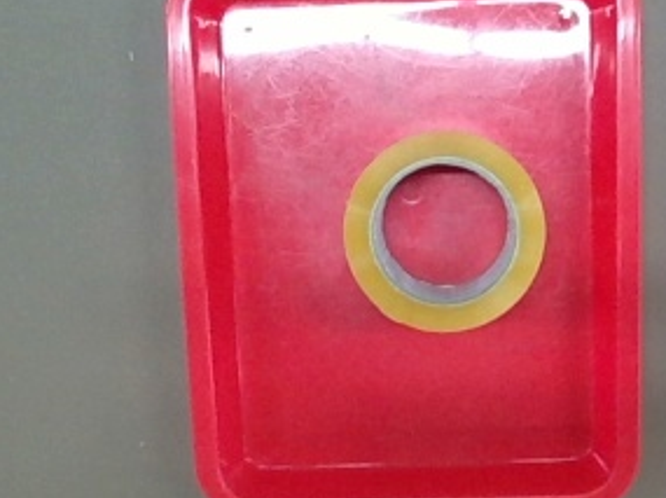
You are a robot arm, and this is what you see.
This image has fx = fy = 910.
Measured from the camera, the plain red tray at <314, 59> is 53.4 cm away.
The direct distance between the plain red tray at <314, 59> and the tape at <440, 307> works out to 16.5 cm.
The tape at <440, 307> lies at roughly 50.4 cm from the camera.
A gripper closing on the tape at <440, 307> needs an opening of about 11.1 cm.
